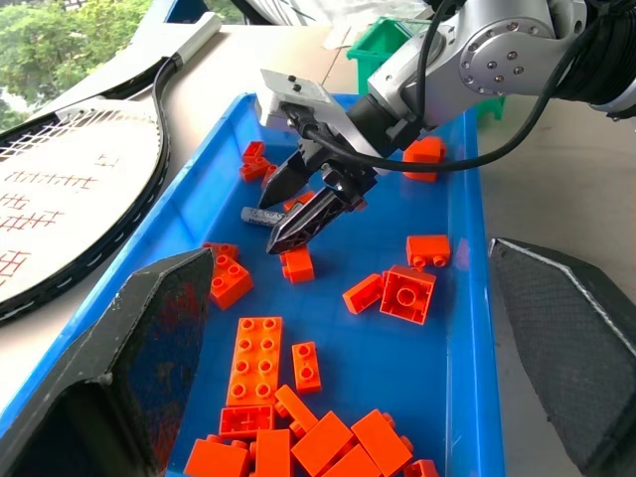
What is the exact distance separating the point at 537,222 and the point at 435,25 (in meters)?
0.185

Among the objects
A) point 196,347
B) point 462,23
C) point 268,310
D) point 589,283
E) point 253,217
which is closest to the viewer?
point 589,283

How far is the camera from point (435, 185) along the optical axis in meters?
0.353

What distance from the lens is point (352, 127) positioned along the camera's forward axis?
256mm

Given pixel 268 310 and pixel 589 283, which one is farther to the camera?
pixel 268 310

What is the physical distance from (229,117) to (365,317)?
0.722ft

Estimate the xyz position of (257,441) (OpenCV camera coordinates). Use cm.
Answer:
(-3.5, 10.8, 20.9)

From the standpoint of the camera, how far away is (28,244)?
35.4 cm

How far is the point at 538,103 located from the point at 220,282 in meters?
0.232

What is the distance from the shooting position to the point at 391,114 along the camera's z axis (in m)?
0.262

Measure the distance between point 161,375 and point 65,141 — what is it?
20.57 inches

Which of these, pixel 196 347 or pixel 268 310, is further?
pixel 268 310

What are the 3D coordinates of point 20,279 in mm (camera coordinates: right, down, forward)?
(-252, 32, 322)

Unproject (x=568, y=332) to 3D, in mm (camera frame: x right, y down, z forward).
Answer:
(44, 16, 69)

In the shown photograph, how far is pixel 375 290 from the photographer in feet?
0.895

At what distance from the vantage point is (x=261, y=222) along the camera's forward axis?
333mm

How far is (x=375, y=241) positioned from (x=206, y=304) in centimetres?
23.3

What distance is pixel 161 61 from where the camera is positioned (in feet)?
1.879

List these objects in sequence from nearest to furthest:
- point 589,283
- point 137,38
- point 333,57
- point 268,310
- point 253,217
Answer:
point 589,283, point 268,310, point 253,217, point 333,57, point 137,38

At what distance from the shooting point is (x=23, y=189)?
42.0 centimetres

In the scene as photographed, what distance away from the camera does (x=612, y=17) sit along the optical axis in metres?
0.213

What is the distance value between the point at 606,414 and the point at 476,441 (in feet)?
0.371

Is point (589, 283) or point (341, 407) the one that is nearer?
point (589, 283)
